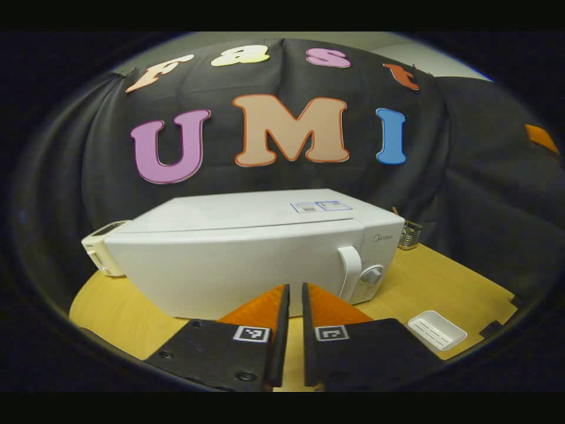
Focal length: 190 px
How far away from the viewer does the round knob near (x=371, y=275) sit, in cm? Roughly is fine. 25 centimetres.
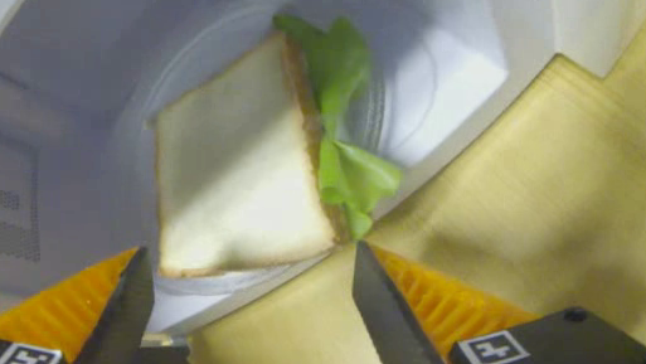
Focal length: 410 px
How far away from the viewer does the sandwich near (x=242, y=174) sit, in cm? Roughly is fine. 19 centimetres.
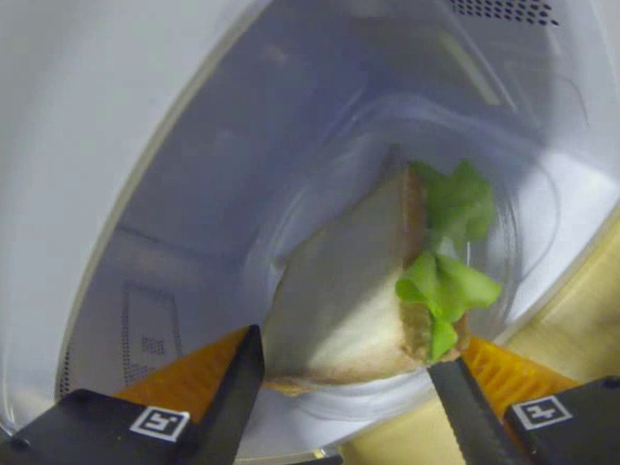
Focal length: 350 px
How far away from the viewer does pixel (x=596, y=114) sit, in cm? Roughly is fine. 9 centimetres.
